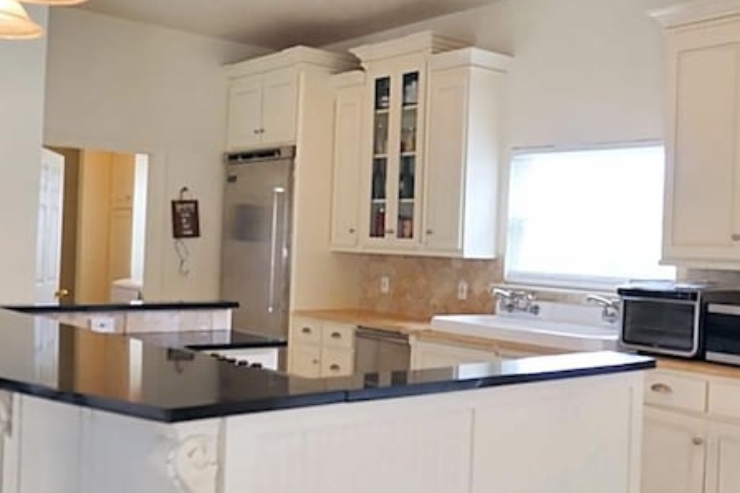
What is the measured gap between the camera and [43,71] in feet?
16.5

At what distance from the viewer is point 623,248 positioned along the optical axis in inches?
179

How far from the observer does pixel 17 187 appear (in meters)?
4.96

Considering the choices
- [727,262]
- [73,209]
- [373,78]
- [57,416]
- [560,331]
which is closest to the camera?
[57,416]

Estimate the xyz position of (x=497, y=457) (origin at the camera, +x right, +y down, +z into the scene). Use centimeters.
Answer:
(32, 53, 214)

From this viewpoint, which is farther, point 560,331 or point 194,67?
point 194,67

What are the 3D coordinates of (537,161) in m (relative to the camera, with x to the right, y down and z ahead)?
(0.97, -0.49, 4.94)

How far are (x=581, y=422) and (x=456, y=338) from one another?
2129 millimetres

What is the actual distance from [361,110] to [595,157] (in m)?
1.63

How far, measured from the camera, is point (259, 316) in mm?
5886

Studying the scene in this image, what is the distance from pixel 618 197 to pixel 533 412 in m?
2.60

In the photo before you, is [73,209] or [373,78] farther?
[73,209]

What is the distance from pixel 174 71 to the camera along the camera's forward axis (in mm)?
6098

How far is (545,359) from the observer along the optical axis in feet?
7.95

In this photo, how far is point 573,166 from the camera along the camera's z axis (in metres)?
4.78

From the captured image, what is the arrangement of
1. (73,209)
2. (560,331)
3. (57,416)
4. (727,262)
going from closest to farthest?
(57,416) → (727,262) → (560,331) → (73,209)

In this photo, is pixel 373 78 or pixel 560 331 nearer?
pixel 560 331

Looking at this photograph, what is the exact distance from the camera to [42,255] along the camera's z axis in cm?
533

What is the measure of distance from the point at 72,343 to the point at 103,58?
3.76 metres

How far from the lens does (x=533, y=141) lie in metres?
4.91

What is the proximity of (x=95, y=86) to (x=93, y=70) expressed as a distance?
11 cm

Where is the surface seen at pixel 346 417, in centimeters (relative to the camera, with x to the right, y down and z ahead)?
(-5, 37, 185)

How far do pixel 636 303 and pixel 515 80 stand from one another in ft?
5.66
